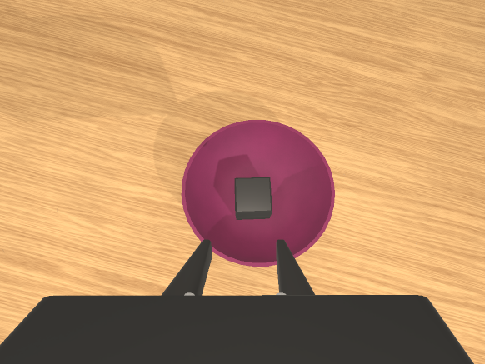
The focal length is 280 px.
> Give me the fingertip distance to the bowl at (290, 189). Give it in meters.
About 0.134 meters.
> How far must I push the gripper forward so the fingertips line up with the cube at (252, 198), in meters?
Approximately 0.088 meters.
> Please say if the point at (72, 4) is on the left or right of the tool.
I'm going with left.
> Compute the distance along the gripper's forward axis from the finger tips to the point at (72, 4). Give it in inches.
About 10.5 inches.
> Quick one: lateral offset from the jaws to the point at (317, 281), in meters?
Best guess: 0.063 meters to the right.
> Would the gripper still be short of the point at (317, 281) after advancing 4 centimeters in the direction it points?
yes
